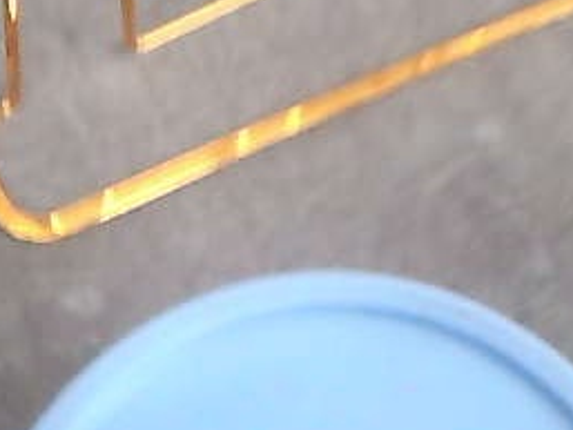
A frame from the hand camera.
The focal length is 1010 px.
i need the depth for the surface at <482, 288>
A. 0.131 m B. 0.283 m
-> B.
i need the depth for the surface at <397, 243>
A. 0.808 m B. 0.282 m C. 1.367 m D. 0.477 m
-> B.
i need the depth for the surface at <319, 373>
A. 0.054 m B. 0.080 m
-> B.
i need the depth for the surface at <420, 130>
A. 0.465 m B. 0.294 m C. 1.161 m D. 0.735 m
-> B.
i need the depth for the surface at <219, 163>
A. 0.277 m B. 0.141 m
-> A.
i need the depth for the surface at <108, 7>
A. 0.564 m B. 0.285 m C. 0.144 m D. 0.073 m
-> B.
